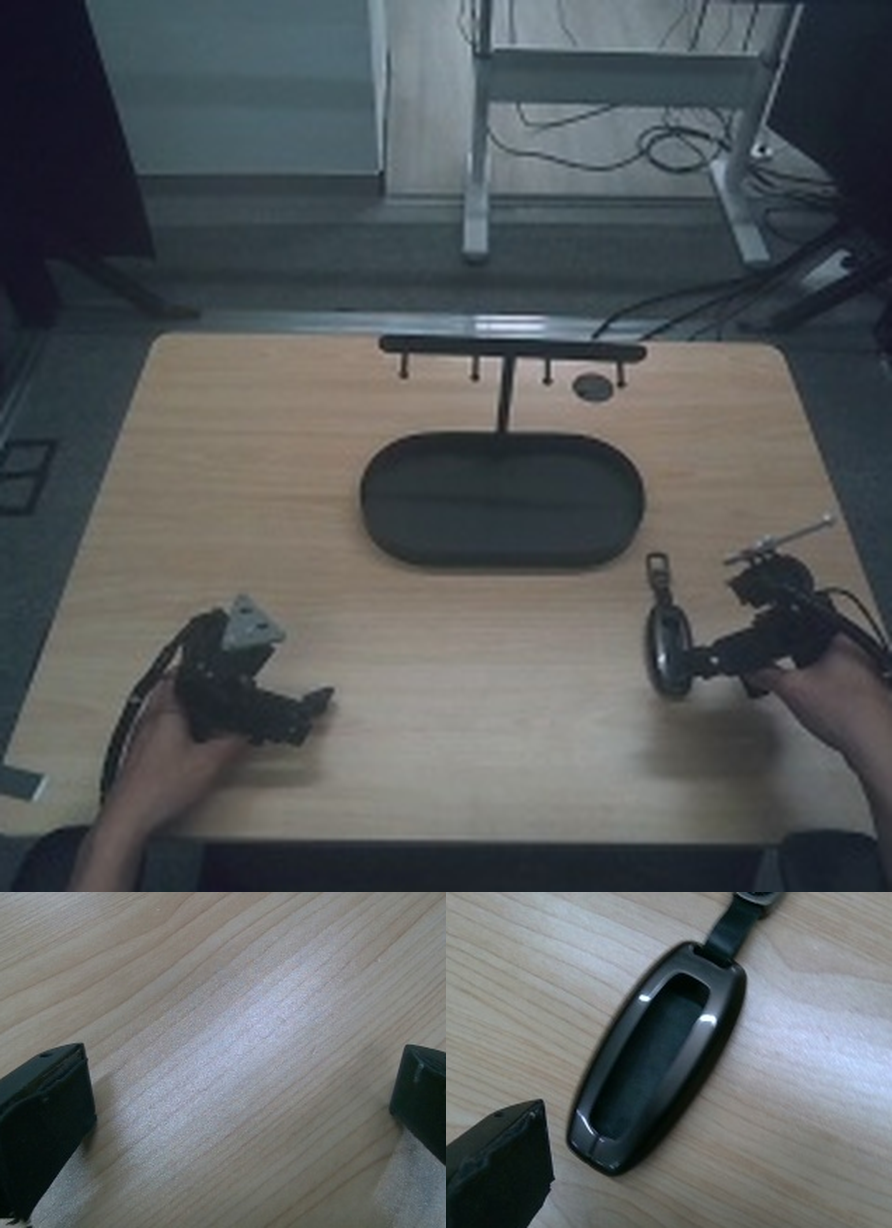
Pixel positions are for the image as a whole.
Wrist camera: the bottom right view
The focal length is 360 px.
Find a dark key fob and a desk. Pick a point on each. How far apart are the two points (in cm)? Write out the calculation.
Dark key fob: pixel (663, 1053), depth ≈ 12.9 cm
Desk: pixel (879, 1016), depth ≈ 13.3 cm
Offset in the image plane ≈ 8.1 cm
Depth offset = 13.3 − 12.9 = 0.4 cm
Total distance = √(offset in the image plane² + depth offset²) = √(8.1² + 0.4²) = 8.1 cm
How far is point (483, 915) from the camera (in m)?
0.157
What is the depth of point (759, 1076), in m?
0.137
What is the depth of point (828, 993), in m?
0.136
